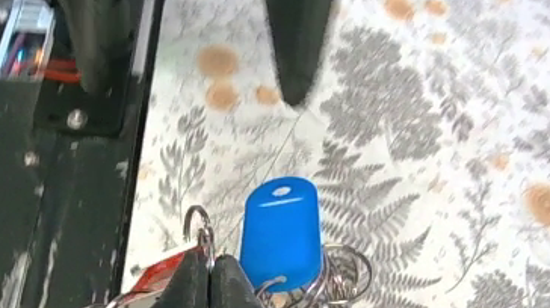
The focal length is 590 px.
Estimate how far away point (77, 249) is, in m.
0.42
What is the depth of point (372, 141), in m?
0.50
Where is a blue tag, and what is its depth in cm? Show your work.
Pixel: (280, 222)
Endpoints: (281, 178), (281, 290)
Apparent span = 290 - 178 = 112 px
True span ≈ 3.2 cm
Depth = focal length × true span / apparent span = 590 × 3.2 / 112 = 16.9 cm
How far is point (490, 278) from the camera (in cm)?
44.2
